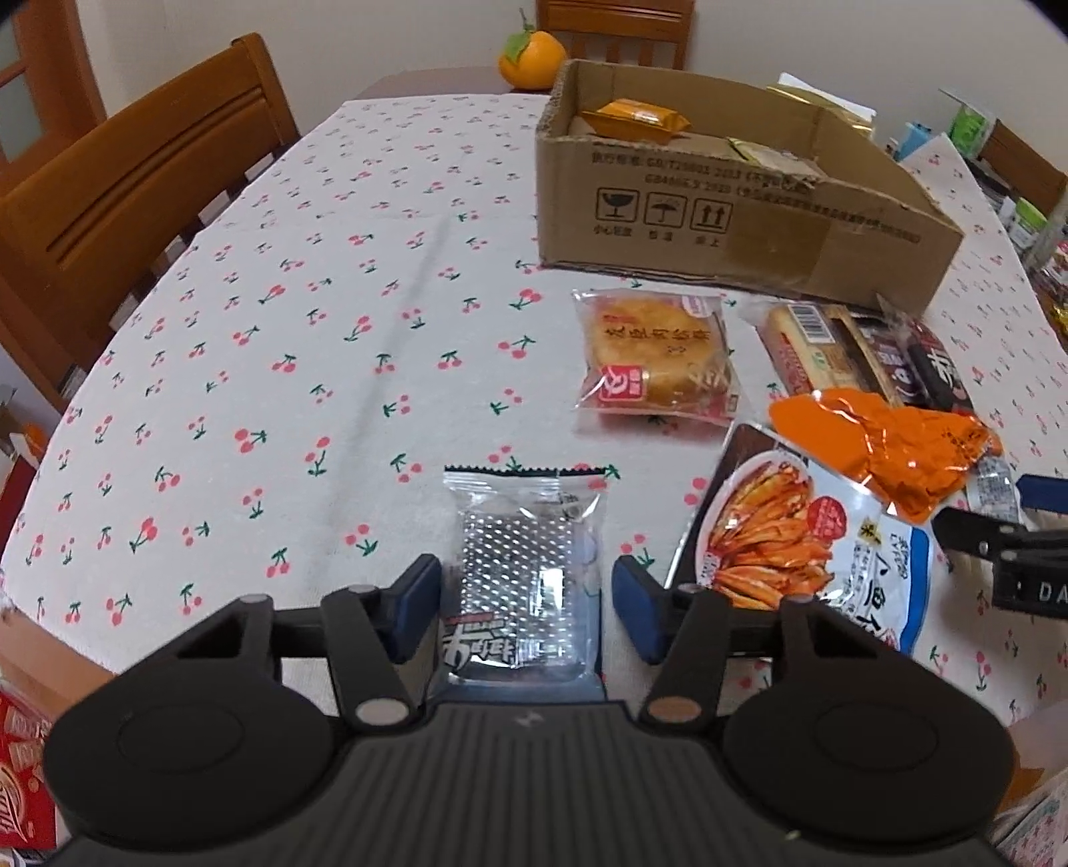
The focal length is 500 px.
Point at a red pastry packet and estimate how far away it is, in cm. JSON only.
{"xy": [658, 356], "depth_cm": 19.0}
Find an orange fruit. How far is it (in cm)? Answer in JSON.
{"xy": [530, 57], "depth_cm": 42.3}
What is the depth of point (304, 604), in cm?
15.4
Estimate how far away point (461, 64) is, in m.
1.017
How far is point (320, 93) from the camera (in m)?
1.085
